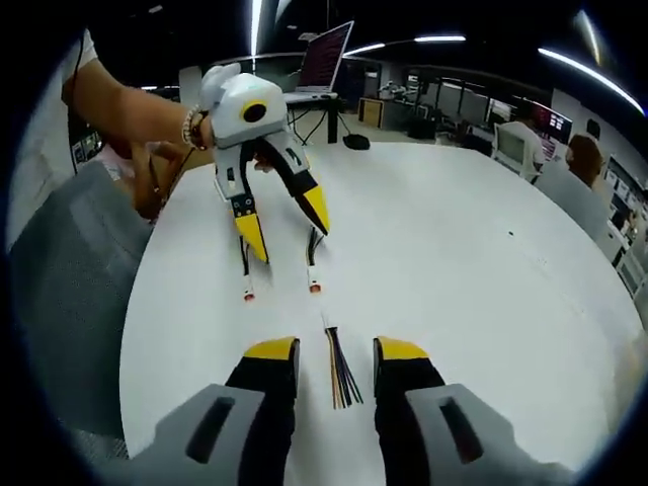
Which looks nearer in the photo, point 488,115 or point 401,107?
point 488,115

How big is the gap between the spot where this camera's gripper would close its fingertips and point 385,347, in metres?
0.038

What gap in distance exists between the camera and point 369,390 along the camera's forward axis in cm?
13.2

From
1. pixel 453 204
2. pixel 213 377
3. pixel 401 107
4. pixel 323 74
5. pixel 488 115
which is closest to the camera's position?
pixel 213 377

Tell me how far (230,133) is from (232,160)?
0.102ft

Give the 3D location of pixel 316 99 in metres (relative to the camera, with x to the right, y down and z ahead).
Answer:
(-0.039, -0.374, 0.454)

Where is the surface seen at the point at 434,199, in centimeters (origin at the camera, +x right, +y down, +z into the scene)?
(18.8, -8.3, 34.9)

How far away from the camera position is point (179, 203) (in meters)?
0.329

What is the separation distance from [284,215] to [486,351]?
0.985 ft

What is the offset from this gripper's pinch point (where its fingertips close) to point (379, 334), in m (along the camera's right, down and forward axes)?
(0.030, 0.021, 0.041)

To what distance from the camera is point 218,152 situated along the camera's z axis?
18.5 cm

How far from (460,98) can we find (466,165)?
473.6 cm

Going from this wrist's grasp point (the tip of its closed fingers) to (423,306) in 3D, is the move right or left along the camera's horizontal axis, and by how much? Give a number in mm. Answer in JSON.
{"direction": "right", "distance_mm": 79}

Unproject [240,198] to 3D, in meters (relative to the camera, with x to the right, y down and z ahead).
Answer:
(-0.087, -0.045, 0.188)

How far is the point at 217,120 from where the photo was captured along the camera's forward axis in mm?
152

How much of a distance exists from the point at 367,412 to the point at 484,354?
0.122 m

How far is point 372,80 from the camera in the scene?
4.266 m

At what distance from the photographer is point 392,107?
3.947 metres

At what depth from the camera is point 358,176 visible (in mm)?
403

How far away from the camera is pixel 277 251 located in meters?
0.241

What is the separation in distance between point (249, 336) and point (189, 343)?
0.201ft

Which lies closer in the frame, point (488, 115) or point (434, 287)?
point (434, 287)

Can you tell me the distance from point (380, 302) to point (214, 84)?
26.3 cm

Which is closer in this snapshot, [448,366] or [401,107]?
[448,366]

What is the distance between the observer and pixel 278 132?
0.206 m

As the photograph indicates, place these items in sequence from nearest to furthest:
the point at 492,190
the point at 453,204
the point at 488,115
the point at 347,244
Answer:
the point at 347,244
the point at 453,204
the point at 492,190
the point at 488,115

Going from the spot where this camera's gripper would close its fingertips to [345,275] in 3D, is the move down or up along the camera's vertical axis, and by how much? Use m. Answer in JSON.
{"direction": "up", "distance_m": 0.024}
